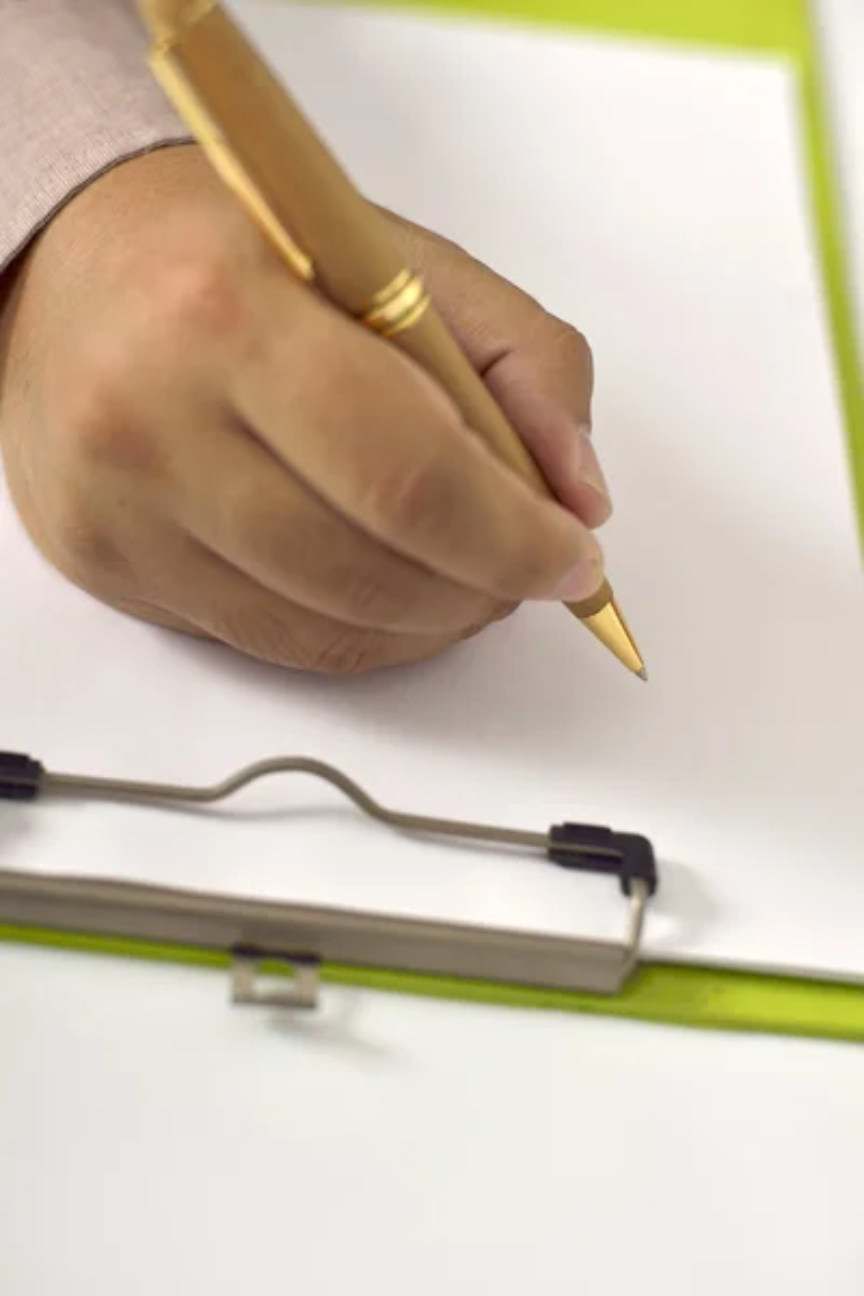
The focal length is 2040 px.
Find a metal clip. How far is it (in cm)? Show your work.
Location: (273, 996)
Endpoints: (232, 975), (318, 988)
Size in the image = √((318 - 232)² + (988 - 975)²) = 87 px
True size ≈ 1.3 cm
Depth = focal length × true size / size in the image = 2040 × 1.3 / 87 = 30.5 cm
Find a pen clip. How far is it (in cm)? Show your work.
Location: (225, 158)
Endpoints: (152, 50), (309, 281)
Size in the image = √((309 - 152)² + (281 - 50)²) = 279 px
True size ≈ 3.6 cm
Depth = focal length × true size / size in the image = 2040 × 3.6 / 279 = 26.3 cm
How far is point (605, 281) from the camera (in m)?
0.41
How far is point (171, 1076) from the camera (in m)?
0.29
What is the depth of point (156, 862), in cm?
30.3
